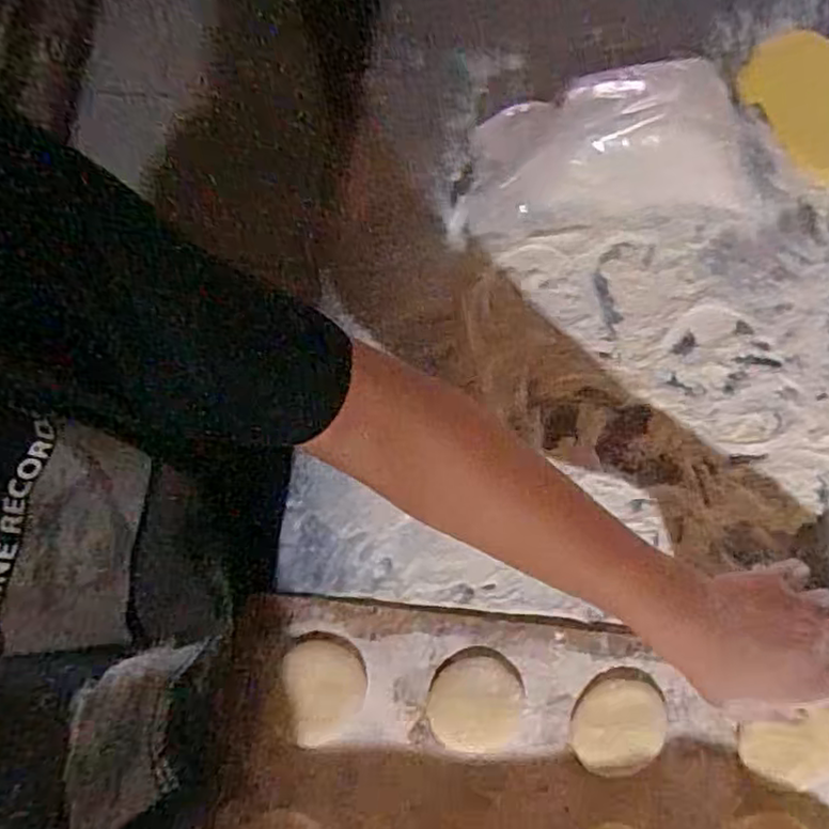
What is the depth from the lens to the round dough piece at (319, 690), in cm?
48.3
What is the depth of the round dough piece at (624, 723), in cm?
48.3
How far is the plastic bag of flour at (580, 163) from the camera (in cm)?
54.4
